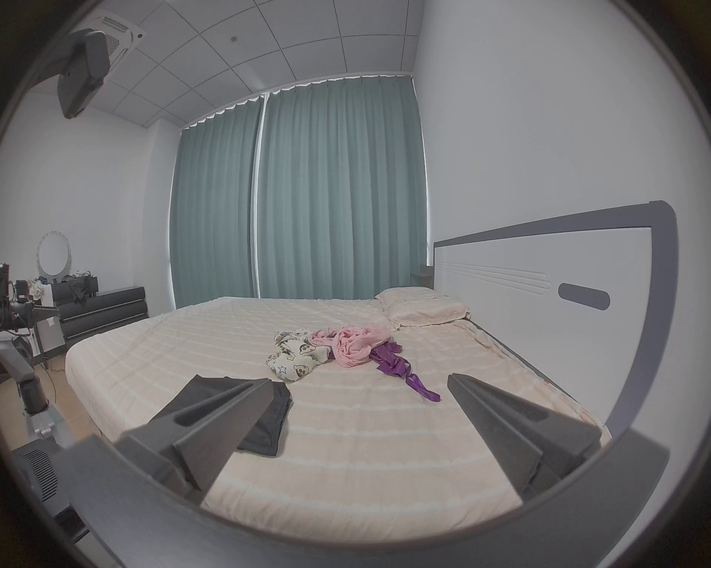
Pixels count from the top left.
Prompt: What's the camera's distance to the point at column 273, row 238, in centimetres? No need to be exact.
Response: Approx. 189 centimetres.

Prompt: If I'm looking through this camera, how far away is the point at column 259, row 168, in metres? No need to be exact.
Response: Approx. 1.77 metres.

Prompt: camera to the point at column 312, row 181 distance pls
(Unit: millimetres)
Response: Approx. 1765 millimetres.

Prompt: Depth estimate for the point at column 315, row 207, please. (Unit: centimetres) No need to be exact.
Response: Approx. 180 centimetres.

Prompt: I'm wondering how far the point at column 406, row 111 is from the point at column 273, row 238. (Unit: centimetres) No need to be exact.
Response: Approx. 195 centimetres.

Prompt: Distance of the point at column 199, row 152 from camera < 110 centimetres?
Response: No.

